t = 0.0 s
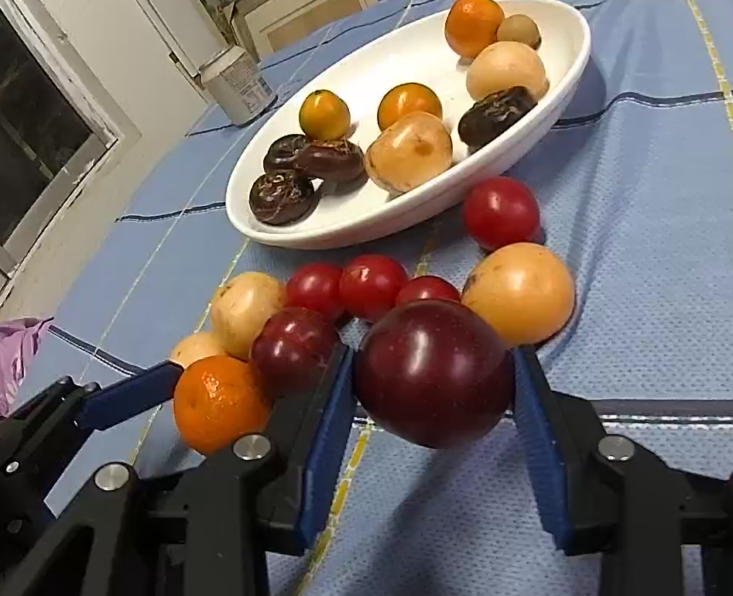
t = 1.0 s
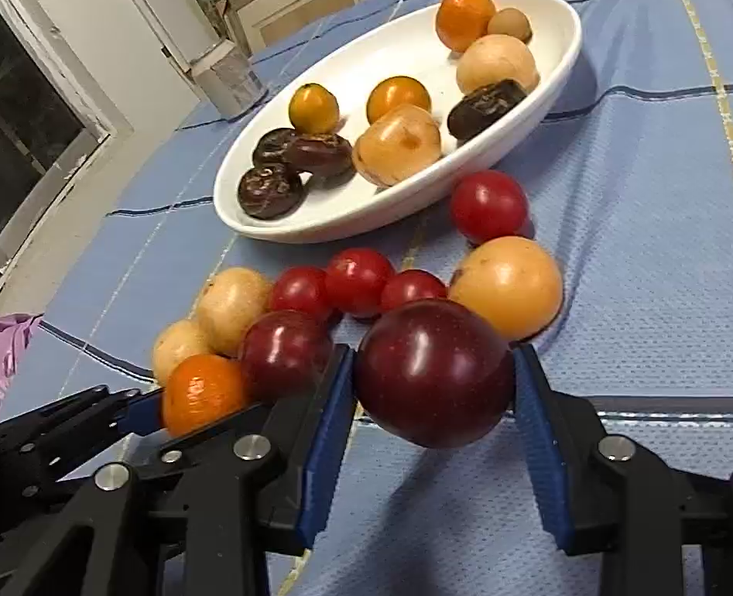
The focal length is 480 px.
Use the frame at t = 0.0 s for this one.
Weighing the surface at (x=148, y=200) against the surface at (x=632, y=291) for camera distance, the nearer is the surface at (x=632, y=291).
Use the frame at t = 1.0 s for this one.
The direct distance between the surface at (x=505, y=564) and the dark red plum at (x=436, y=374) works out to 0.07 metres.
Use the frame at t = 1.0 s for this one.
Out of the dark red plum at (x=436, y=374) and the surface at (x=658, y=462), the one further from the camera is the dark red plum at (x=436, y=374).
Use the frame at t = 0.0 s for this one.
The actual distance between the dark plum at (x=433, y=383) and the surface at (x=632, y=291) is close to 0.10 metres.
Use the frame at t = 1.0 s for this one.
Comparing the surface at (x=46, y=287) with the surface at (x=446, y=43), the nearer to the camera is the surface at (x=446, y=43).
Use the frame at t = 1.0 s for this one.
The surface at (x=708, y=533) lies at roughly 0.06 metres from the camera.
